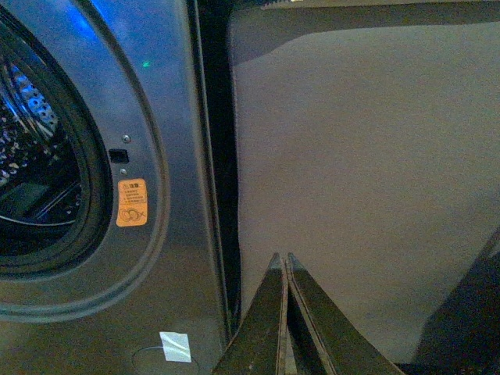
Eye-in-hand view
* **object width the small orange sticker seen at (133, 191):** 0.033 m
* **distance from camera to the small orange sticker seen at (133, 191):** 0.339 m
